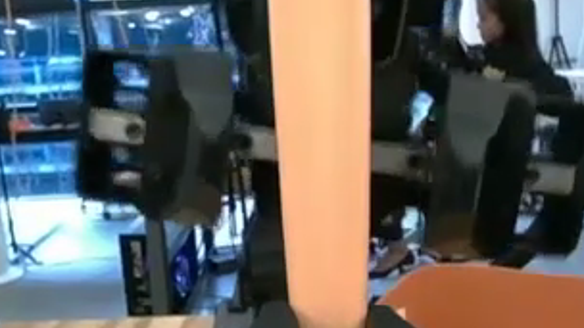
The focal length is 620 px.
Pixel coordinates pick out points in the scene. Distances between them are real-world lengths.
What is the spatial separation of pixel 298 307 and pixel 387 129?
14.3 cm

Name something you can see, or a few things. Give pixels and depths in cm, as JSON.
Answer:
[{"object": "orange-handled fork", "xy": [314, 164], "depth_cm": 9.5}]

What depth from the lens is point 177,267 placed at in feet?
7.762

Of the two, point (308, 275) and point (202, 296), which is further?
point (202, 296)

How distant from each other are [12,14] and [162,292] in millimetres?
3050

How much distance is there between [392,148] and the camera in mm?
228

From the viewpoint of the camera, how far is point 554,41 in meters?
4.246

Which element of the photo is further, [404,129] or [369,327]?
[404,129]

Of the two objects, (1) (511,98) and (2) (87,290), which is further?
(2) (87,290)

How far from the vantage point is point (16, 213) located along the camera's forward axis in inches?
162.41

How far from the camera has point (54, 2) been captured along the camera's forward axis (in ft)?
14.069

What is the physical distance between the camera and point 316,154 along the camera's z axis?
95 mm

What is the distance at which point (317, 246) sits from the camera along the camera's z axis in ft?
0.308

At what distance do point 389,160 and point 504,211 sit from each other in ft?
0.151

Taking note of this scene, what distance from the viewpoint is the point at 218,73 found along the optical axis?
8.29 inches

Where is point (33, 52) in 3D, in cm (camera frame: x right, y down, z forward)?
(-178.4, -76.2, 432.0)

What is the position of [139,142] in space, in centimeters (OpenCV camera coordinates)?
(-5.4, -0.7, 21.9)

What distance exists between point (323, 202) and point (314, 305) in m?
0.016
